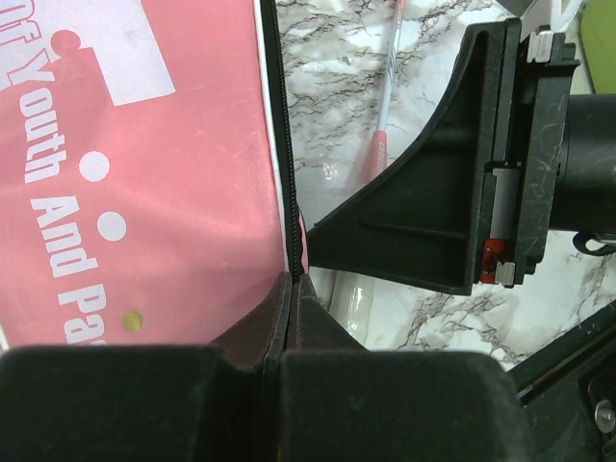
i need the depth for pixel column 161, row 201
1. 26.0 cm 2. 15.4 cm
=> 2
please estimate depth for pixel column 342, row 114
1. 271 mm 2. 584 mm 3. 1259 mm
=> 1
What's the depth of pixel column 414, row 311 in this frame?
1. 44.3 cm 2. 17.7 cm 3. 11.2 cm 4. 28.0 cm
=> 4
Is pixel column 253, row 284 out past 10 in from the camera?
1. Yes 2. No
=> 2
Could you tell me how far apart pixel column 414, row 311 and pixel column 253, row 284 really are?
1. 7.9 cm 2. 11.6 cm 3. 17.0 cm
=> 3
